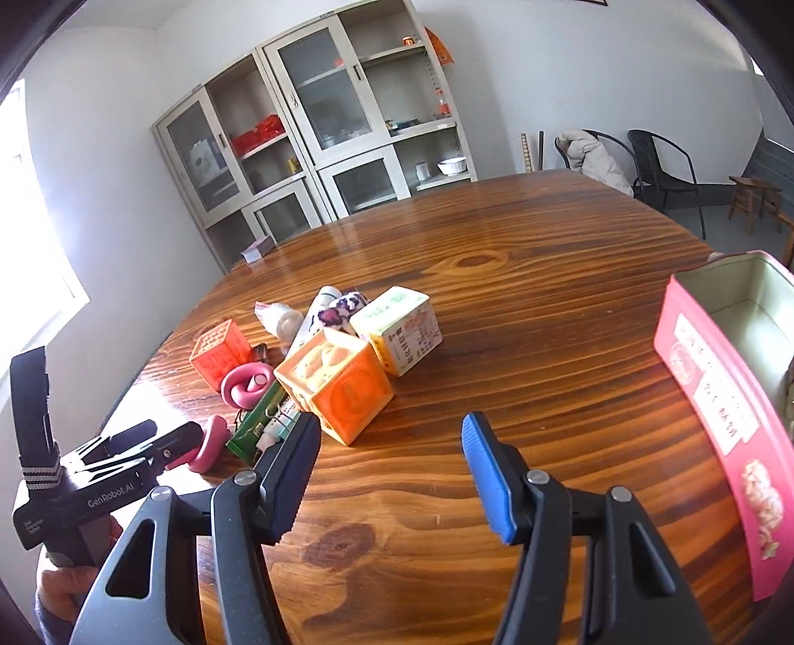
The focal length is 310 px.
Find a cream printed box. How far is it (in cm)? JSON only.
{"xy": [397, 323], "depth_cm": 22.0}
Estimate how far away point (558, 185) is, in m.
0.496
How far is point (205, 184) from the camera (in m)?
1.504
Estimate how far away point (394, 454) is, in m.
0.186
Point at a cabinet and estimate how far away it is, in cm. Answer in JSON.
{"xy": [323, 124], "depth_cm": 132.8}
